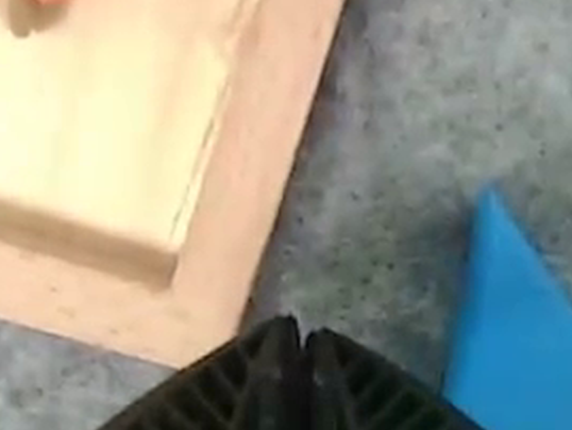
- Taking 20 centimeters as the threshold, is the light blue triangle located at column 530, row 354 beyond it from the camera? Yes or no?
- No
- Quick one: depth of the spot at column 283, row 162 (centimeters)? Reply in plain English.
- From the viewpoint of this photo, the spot at column 283, row 162 is 11.9 centimeters away.
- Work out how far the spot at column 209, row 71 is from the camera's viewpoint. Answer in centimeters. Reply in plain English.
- The distance from the camera to the spot at column 209, row 71 comes out to 12.4 centimeters.
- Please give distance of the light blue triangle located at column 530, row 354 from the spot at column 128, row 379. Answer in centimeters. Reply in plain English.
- distance from the light blue triangle located at column 530, row 354 to the spot at column 128, row 379 is roughly 5.4 centimeters
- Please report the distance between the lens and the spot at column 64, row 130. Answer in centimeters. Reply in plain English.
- The depth of the spot at column 64, row 130 is 12.6 centimeters.
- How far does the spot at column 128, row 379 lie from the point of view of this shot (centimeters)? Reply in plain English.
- The picture puts the spot at column 128, row 379 at a depth of 13.3 centimeters.
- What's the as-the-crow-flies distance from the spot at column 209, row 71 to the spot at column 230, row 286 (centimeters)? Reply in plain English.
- The Euclidean distance from the spot at column 209, row 71 to the spot at column 230, row 286 measures 2.8 centimeters.
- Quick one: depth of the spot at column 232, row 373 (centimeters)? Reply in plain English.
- From the viewpoint of this photo, the spot at column 232, row 373 is 11.2 centimeters away.
